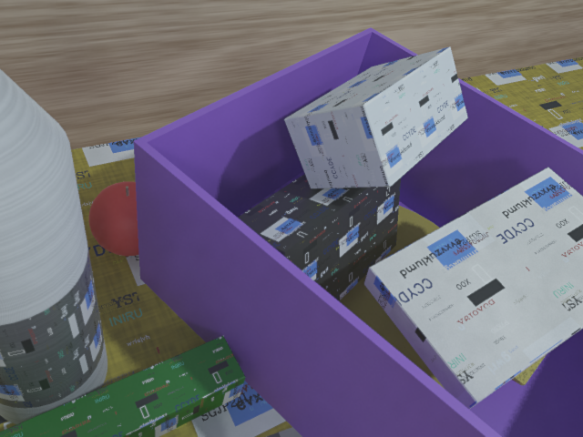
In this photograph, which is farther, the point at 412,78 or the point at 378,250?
the point at 378,250

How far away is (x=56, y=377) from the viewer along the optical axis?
31.7 cm

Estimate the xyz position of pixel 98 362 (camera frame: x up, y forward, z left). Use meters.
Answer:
(-0.107, 0.365, 0.143)

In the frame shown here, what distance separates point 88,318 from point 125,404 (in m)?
0.077

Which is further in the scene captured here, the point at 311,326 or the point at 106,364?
the point at 106,364

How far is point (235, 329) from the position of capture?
38.0 cm

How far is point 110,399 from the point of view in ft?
1.143

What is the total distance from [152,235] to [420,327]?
216 millimetres

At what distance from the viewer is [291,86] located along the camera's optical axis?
448 millimetres

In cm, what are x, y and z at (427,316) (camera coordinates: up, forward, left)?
(-6.8, 34.7, -9.5)

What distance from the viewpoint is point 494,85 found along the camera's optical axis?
0.841 m

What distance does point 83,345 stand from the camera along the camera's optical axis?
1.053 ft

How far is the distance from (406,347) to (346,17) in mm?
547

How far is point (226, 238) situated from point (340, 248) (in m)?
0.127

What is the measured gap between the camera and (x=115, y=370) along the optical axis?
403 millimetres

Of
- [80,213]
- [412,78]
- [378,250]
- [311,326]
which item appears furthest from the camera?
[378,250]

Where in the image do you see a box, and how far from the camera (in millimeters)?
(379,122), 353 millimeters

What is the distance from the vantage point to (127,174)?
544mm
